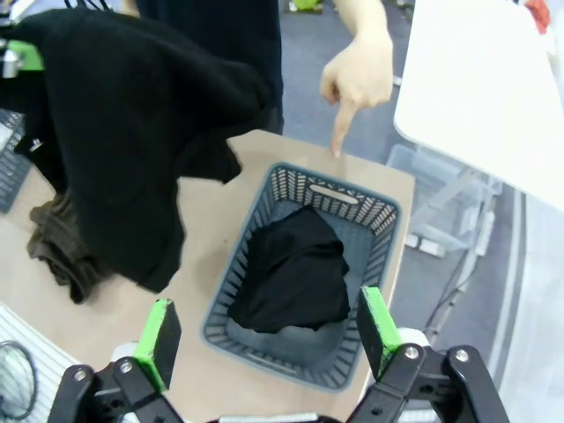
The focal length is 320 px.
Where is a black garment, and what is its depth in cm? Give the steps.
Position in the image: (293, 286)
Edges: (286, 216), (288, 326)
Size in pixels = √((288 − 286)² + (326 − 216)²) = 110 px
Physical size ≈ 16.3 cm
Depth = focal length × physical size ÷ size in pixels = 320 × 16.3 ÷ 110 = 47.4 cm
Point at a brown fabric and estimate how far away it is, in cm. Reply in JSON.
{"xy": [55, 242], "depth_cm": 52.5}
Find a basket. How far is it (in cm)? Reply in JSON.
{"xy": [318, 359], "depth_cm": 51.5}
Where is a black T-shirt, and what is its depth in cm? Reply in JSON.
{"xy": [235, 30], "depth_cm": 57.5}
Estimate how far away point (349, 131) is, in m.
1.720
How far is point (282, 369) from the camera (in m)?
0.430
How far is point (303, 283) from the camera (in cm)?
44.1
